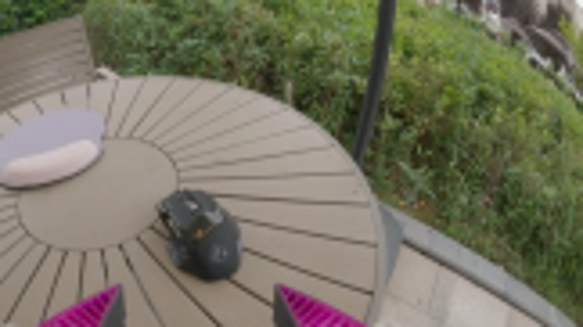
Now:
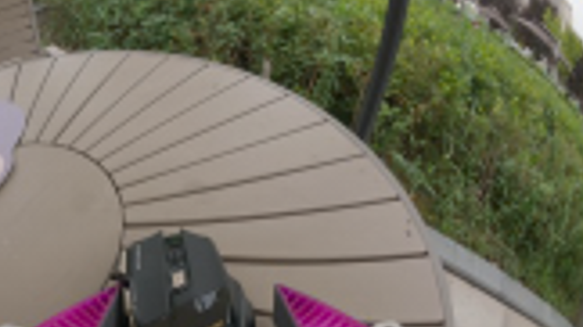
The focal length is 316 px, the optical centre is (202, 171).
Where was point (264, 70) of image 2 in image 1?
[286, 89]
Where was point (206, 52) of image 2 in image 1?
[236, 73]
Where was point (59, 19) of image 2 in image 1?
[98, 40]
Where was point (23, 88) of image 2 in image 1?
[97, 101]
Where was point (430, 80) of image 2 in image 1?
[434, 95]
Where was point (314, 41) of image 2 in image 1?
[329, 63]
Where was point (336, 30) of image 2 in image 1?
[348, 52]
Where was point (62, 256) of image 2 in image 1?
[142, 196]
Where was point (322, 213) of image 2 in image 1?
[297, 178]
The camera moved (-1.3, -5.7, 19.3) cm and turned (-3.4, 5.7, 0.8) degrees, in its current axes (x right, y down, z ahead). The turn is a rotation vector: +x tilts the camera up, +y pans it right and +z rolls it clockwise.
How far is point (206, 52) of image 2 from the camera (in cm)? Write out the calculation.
Same point in image 1: (236, 73)
Lens distortion: too large to triangulate
Depth by eye: about 179.5 cm
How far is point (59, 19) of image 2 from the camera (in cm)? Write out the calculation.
Same point in image 1: (98, 40)
Lens distortion: too large to triangulate
Depth by eye: about 238.4 cm
